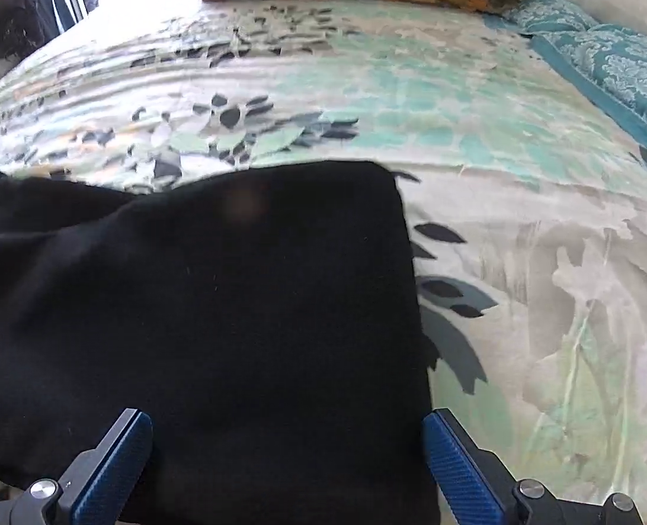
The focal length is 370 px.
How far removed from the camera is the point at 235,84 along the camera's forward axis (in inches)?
15.10

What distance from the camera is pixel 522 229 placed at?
219 mm

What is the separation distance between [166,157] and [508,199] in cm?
26.9

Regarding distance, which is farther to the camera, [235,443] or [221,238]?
[221,238]

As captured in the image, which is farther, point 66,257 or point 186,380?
point 66,257

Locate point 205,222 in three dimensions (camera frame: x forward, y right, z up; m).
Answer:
(0.160, -0.053, 0.019)

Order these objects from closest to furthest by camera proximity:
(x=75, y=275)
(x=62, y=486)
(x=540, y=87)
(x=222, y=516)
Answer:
(x=62, y=486)
(x=222, y=516)
(x=75, y=275)
(x=540, y=87)

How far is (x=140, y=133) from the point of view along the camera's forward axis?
312mm

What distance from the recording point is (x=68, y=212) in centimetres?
20.4

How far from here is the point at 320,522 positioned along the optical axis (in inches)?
3.85

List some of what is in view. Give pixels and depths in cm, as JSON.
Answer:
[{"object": "bed", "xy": [545, 273], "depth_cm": 19.5}, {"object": "pants", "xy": [184, 332], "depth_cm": 13.7}]

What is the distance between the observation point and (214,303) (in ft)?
0.470

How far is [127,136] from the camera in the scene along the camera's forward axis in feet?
1.018

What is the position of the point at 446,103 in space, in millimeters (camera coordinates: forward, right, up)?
(358, 136, 176)

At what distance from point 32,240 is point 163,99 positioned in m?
0.269

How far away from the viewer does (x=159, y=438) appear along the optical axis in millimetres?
112

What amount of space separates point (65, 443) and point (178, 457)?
0.053 metres

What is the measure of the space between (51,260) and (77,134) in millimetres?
266
